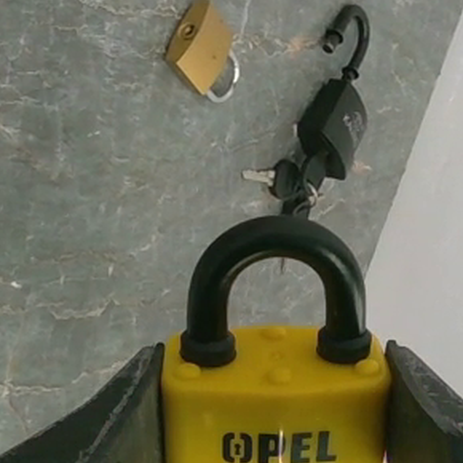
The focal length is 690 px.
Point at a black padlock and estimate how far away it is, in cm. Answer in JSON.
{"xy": [331, 126], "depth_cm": 46.7}
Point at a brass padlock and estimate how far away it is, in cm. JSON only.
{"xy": [200, 42], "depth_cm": 34.0}
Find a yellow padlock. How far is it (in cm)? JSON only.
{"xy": [275, 390], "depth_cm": 12.8}
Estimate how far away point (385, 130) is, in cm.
60.7
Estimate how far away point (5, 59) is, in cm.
26.6
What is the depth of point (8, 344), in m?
0.317
